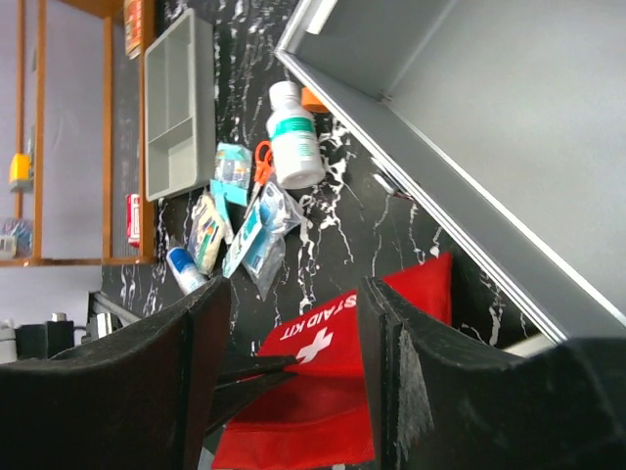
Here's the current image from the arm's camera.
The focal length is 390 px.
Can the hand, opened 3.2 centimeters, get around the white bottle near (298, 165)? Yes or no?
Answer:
no
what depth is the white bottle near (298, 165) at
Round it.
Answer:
about 34 centimeters
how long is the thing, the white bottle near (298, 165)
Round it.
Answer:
about 10 centimeters
